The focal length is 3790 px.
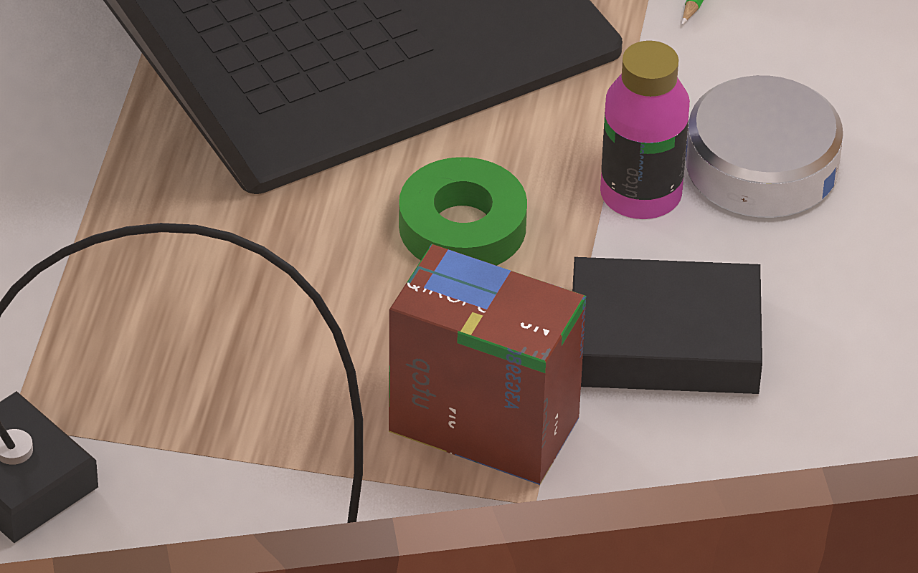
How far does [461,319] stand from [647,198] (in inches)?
8.25

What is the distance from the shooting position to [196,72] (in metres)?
2.135

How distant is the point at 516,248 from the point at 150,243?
19.9 cm

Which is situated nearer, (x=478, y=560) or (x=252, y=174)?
(x=478, y=560)

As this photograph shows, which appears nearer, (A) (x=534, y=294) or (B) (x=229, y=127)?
(A) (x=534, y=294)

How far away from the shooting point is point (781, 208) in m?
2.070

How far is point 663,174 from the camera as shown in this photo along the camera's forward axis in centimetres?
205.5

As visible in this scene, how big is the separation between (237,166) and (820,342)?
329 millimetres

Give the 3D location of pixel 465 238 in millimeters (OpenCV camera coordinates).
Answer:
(3, -26, 2038)

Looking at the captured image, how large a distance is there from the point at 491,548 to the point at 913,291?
0.585 m

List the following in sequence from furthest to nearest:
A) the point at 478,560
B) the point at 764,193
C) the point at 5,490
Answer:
1. the point at 764,193
2. the point at 5,490
3. the point at 478,560

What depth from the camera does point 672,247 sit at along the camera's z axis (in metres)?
2.064

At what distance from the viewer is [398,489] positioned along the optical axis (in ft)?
6.367

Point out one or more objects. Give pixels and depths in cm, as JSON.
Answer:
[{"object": "can", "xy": [764, 146], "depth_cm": 206.9}, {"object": "bottle", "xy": [645, 134], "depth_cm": 203.1}]

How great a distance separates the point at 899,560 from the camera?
61.68 inches

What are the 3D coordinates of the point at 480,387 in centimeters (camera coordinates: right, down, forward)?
(1.1, 5.1, 191.0)

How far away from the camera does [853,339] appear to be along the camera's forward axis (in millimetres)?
2018

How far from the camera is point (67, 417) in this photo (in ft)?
6.465
